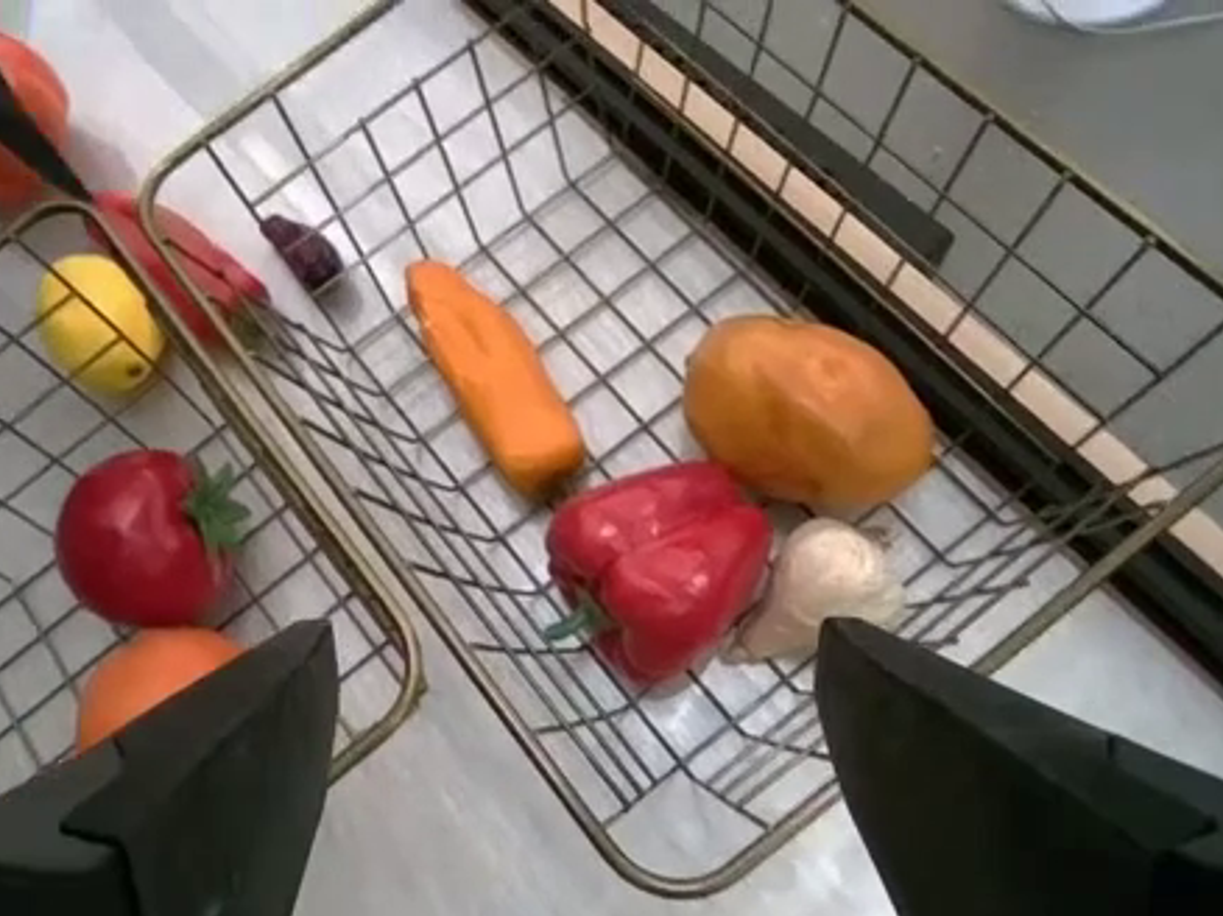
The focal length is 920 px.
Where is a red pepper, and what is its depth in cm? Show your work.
Pixel: (660, 534)
Opposite edges: (600, 654), (704, 463)
Size in pixels = sqrt((704 - 600)**2 + (654 - 463)**2) = 217 px
True size ~ 8.0 cm
Depth = focal length * true size / size in pixels = 920 * 8.0 / 217 = 33.9 cm
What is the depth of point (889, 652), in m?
0.095
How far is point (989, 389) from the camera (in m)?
0.352
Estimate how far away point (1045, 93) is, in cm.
135.0
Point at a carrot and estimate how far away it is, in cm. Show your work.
Pixel: (478, 347)
Opposite edges: (454, 393), (534, 348)
Size in pixels = sqrt((534 - 454)**2 + (393 - 348)**2) = 92 px
True size ~ 3.7 cm
Depth = focal length * true size / size in pixels = 920 * 3.7 / 92 = 37.0 cm
